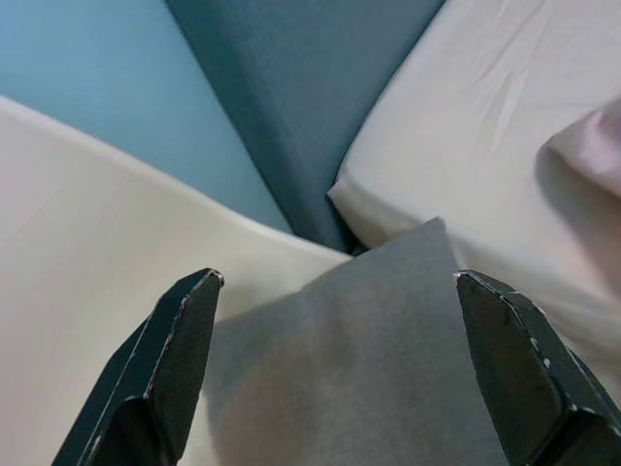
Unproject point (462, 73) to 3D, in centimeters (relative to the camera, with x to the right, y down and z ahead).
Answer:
(21.5, -23.0, 57.0)

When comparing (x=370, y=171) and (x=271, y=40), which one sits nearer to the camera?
(x=271, y=40)

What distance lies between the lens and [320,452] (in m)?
0.272

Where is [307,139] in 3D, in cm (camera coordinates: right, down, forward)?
(-0.9, -12.4, 52.9)

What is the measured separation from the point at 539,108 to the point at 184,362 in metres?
0.569

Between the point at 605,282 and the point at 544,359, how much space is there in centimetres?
39.5

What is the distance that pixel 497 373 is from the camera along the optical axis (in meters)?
0.088

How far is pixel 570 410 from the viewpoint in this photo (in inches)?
2.54

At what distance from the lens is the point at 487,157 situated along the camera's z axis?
0.503 metres

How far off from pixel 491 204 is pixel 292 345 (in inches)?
11.91

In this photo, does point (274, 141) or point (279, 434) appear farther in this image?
point (274, 141)

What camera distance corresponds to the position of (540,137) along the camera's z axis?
1.609ft

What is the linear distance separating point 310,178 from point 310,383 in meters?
0.336

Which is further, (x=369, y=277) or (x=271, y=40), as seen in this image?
(x=271, y=40)

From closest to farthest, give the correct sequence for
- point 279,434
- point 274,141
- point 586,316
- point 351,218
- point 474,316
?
point 474,316, point 279,434, point 586,316, point 274,141, point 351,218

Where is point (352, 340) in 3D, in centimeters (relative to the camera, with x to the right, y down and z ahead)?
(3.0, 8.4, 31.0)

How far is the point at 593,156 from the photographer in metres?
0.396

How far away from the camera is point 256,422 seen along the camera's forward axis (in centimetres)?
29.7

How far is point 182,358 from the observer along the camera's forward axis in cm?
8.1

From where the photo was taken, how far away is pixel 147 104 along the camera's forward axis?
0.366 m

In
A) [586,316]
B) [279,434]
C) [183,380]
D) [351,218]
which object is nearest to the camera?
[183,380]

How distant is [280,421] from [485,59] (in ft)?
1.803

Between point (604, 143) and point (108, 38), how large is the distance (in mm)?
470
